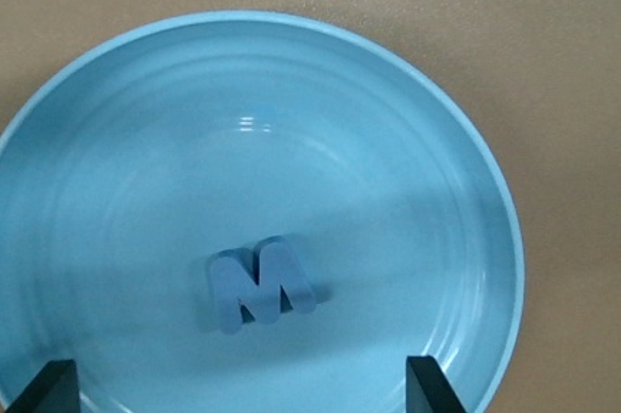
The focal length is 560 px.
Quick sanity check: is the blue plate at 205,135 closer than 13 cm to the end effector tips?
Yep
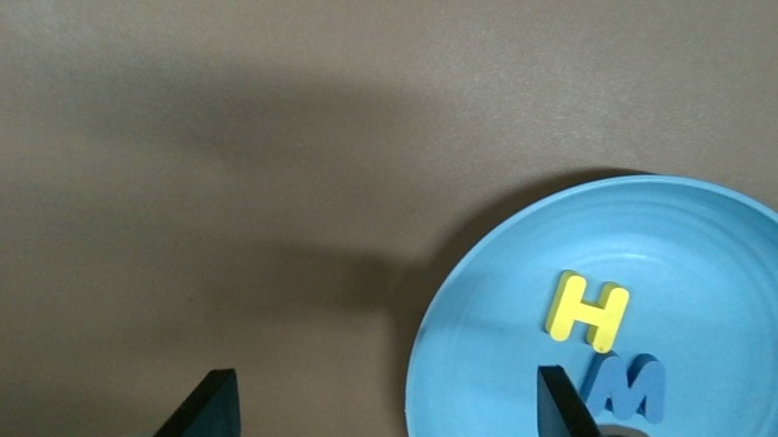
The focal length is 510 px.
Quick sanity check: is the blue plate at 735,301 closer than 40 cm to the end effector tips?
Yep
